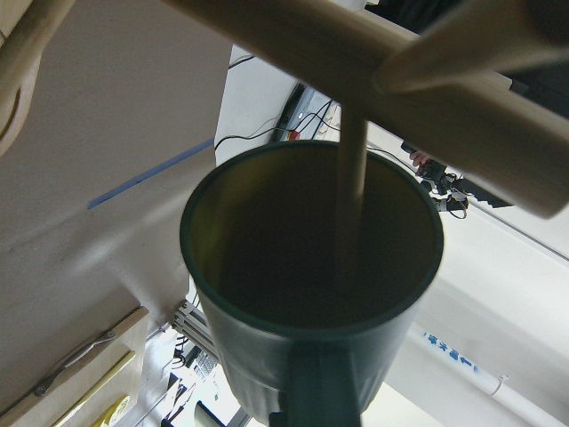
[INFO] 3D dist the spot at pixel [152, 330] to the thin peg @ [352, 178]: 27.2 inches
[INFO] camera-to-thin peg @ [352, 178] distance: 5.2 inches
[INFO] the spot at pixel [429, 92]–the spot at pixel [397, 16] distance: 51.0 inches
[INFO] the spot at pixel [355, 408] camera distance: 3.7 inches
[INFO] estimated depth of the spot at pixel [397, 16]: 48.6 inches
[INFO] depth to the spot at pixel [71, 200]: 15.0 inches
